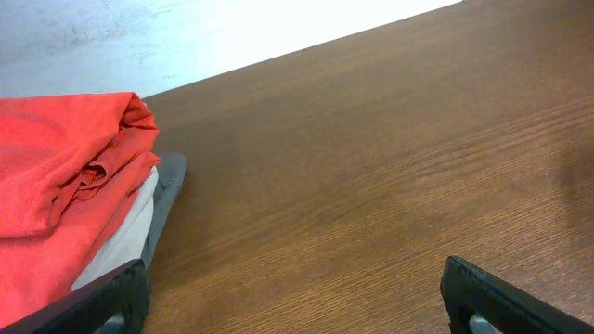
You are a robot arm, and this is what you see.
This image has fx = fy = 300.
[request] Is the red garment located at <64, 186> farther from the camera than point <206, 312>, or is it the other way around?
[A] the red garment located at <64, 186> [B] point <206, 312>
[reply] B
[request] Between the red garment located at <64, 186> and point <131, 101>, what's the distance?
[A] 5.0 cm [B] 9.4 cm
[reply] B
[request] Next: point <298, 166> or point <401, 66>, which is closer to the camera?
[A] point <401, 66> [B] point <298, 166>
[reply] B
